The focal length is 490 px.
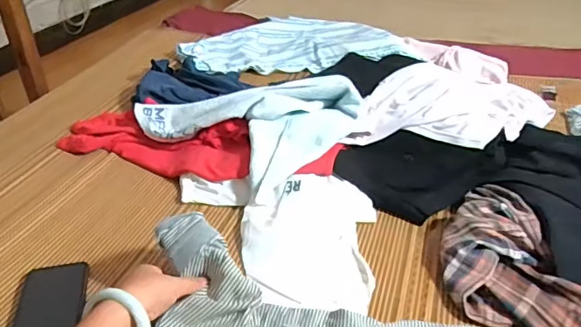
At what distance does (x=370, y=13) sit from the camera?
1.775 metres

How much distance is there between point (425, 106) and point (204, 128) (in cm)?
37.9

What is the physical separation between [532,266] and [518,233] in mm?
44

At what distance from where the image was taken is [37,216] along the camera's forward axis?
2.399ft

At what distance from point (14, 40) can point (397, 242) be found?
138.4cm

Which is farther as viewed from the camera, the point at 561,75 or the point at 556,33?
the point at 556,33

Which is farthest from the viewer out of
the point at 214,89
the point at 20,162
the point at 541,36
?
the point at 541,36

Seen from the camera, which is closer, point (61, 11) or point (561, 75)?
point (561, 75)

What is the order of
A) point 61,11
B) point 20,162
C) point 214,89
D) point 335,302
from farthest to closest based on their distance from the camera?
point 61,11 → point 214,89 → point 20,162 → point 335,302

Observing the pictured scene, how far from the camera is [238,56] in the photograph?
1.229m

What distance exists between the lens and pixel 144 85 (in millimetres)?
983

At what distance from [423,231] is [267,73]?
2.026 feet

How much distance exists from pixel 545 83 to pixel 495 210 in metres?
0.604

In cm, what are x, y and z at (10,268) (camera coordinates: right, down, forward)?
(-37.3, 14.0, 64.6)

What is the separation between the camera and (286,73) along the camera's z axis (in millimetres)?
1207

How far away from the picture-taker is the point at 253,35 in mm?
1286

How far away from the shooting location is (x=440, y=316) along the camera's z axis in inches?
24.07

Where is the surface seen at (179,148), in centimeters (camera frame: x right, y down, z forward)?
(-19.7, -2.7, 86.3)

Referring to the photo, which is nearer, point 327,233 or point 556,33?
point 327,233

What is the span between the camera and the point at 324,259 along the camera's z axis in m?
0.656

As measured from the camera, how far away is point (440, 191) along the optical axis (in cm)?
81.1

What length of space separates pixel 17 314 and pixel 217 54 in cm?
80.3

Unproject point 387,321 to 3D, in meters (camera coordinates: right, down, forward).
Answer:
(0.115, 0.188, 0.599)
